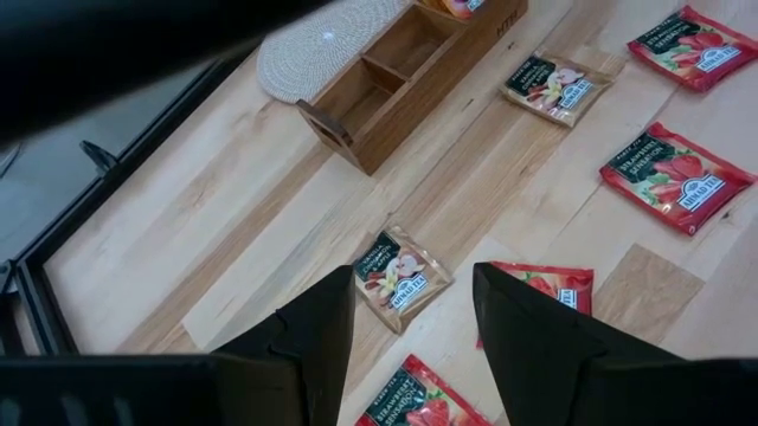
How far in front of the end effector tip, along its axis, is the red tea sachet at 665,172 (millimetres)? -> Approx. 181 millimetres.
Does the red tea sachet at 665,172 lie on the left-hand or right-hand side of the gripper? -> Right.
